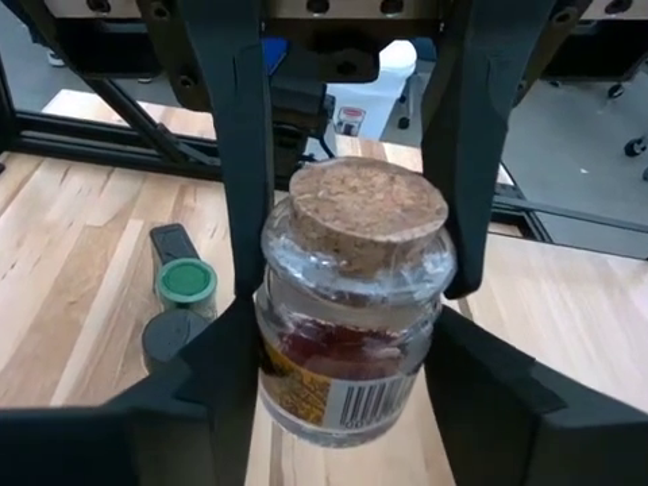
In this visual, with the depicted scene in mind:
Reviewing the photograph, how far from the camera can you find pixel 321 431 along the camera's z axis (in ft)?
0.318

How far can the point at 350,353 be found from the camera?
84 millimetres

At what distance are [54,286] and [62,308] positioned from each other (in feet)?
0.098

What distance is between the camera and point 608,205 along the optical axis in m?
2.474

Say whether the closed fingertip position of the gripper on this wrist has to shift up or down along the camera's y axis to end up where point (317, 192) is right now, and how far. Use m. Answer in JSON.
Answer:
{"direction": "up", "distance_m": 0.029}

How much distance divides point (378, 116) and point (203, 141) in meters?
1.240

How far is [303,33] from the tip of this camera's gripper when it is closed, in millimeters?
88

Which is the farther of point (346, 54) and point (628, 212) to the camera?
point (628, 212)

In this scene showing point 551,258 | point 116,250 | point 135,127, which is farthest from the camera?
point 135,127

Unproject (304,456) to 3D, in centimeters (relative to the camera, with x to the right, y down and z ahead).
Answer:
(-1.6, 17.5, 35.4)

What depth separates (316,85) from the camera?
49.7 cm

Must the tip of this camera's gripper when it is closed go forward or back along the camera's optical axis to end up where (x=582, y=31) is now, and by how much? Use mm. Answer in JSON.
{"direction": "forward", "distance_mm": 35}

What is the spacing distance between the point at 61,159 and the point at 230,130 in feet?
1.872

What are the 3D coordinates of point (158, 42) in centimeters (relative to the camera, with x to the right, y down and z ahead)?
(-4.4, -5.4, 11.5)

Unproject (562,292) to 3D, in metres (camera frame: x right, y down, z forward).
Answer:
(0.185, 0.038, 0.348)

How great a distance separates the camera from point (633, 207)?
252.1 cm

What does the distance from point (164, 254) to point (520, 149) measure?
2802 mm

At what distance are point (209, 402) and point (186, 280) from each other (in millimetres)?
277

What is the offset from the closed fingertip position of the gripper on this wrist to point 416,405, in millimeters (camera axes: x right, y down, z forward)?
(82, 134, 304)

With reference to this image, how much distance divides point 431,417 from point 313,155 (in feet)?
1.280

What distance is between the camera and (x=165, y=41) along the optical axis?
0.114m

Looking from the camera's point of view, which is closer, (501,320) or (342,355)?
(342,355)

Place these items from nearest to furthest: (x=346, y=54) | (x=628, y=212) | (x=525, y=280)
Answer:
(x=346, y=54)
(x=525, y=280)
(x=628, y=212)

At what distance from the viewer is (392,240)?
7.5cm

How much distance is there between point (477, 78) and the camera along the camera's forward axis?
0.319 ft

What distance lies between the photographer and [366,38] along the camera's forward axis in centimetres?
13.6

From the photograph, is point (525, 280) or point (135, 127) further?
point (135, 127)
